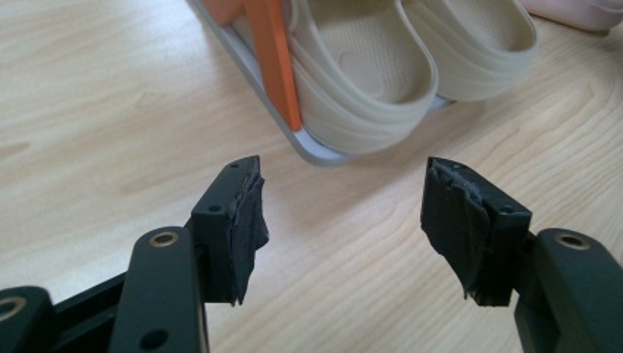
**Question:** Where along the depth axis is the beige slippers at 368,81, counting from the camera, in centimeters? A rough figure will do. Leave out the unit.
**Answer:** 21

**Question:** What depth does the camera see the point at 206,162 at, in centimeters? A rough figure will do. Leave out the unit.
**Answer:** 21

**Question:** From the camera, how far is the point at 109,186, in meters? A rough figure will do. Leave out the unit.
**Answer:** 0.19

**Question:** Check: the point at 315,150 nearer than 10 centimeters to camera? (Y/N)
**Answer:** N

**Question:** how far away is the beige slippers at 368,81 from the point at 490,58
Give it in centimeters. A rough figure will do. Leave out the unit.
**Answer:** 9

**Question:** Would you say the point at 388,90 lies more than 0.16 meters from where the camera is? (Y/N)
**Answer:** Y

